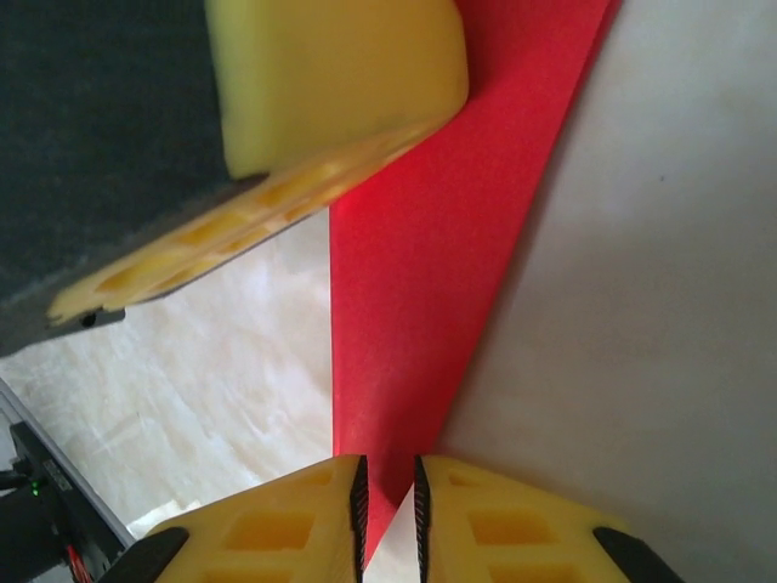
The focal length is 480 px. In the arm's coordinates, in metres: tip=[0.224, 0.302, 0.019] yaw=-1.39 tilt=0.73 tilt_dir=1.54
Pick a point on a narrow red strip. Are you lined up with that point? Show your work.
Narrow red strip: at (425, 279)
Spot straight below the gripper: (411, 462)
Gap right in the picture ≈ 0.003 m
Gap up in the picture ≈ 0.039 m
Picture right, in the arm's axes = (cos(yaw), sin(yaw)) = (cos(-1.39), sin(-1.39)) = (0.180, -0.984)
Picture up, in the arm's axes = (-sin(yaw), cos(yaw)) = (0.984, 0.180)
Move = gap right · picture right + gap up · picture up = 0.003 · (0.180, -0.984) + 0.039 · (0.984, 0.180) = (0.039, 0.004) m
New position = tip + move = (0.224, 0.302) + (0.039, 0.004) = (0.263, 0.306) m
Length of the move = √(0.039² + 0.004²) = 0.039 m
Lined up (within 0.02 m)? 0.039 ≥ 0.02, so no
